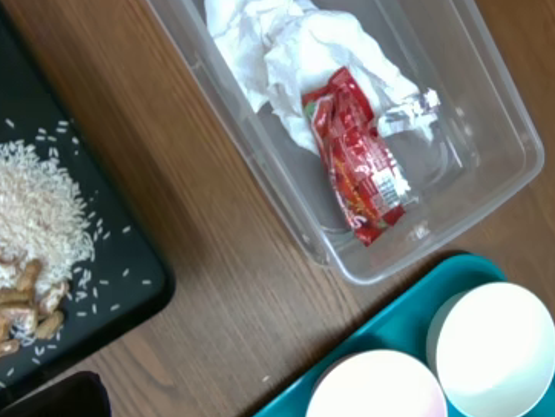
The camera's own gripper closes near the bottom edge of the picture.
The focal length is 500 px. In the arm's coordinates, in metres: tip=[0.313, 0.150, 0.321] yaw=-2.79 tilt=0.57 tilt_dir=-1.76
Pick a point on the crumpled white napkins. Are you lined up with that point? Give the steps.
Crumpled white napkins: pixel (262, 23)
Spot straight below the gripper: (219, 274)
Error right in the image ≈ 0.026 m
Error up in the image ≈ 0.191 m
Image right, in the arm's axes = (cos(yaw), sin(yaw)) = (cos(-2.79), sin(-2.79)) = (-0.939, -0.344)
Image up, in the arm's axes = (-sin(yaw), cos(yaw)) = (0.344, -0.939)
Move = error right × image right + error up × image up = 0.026 × (-0.939, -0.344) + 0.191 × (0.344, -0.939) = (0.041, -0.188) m
Target = tip + move = (0.313, 0.150) + (0.041, -0.188) = (0.354, -0.038) m
Length of the move = √(0.041² + (-0.188)²) = 0.192 m
Lined up (within 0.02 m)? 0.192 ≥ 0.02, so no
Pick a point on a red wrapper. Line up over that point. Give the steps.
Red wrapper: pixel (357, 154)
Spot straight below the gripper: (219, 274)
Error right in the image ≈ 0.104 m
Error up in the image ≈ 0.097 m
Image right, in the arm's axes = (cos(yaw), sin(yaw)) = (cos(-2.79), sin(-2.79)) = (-0.939, -0.344)
Image up, in the arm's axes = (-sin(yaw), cos(yaw)) = (0.344, -0.939)
Move = error right × image right + error up × image up = 0.104 × (-0.939, -0.344) + 0.097 × (0.344, -0.939) = (-0.064, -0.127) m
Target = tip + move = (0.313, 0.150) + (-0.064, -0.127) = (0.249, 0.023) m
Length of the move = √((-0.064)² + (-0.127)²) = 0.142 m
Lined up already (within 0.02 m)? 0.142 ≥ 0.02, so no
